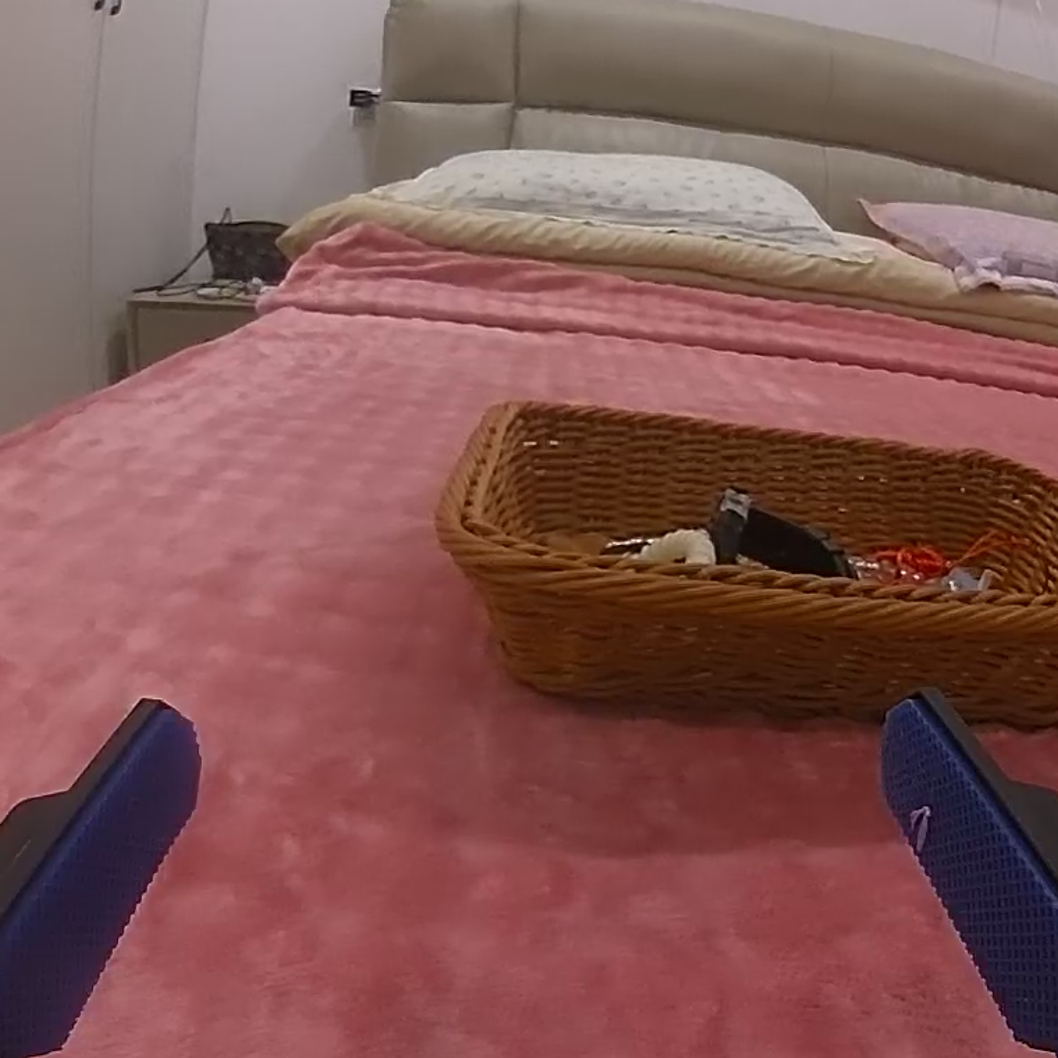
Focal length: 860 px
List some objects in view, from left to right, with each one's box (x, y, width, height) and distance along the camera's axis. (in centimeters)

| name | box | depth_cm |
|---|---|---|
| white nightstand | [127, 291, 127, 82] | 164.4 |
| white pillow | [375, 150, 469, 106] | 125.3 |
| black plastic object | [709, 488, 145, 89] | 30.1 |
| red string | [865, 530, 154, 53] | 36.5 |

